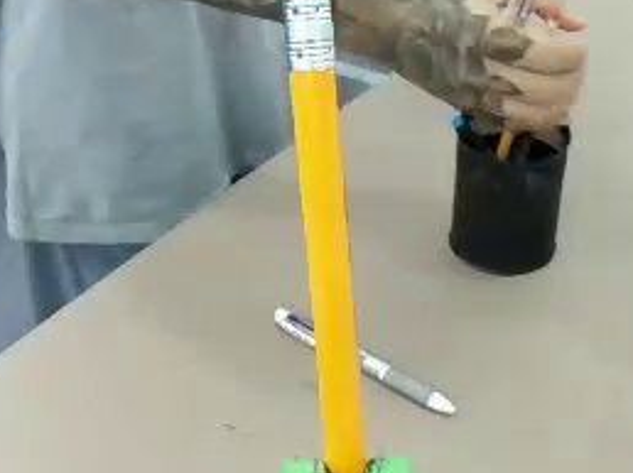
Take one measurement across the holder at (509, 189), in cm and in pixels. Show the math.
Actual size ≈ 7.2 cm
Edge pixels: (454, 192), (557, 203)
Size in the image = √((557 - 454)² + (203 - 192)²) = 104 px
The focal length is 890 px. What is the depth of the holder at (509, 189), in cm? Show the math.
Depth = focal length × actual size / size in the image = 890 × 7.2 / 104 = 61.6 cm
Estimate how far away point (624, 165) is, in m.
0.73
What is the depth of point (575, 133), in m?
0.77
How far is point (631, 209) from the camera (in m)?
0.68
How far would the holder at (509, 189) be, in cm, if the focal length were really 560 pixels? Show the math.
Depth = focal length × actual size / size in the image = 560 × 7.2 / 104 = 38.8 cm
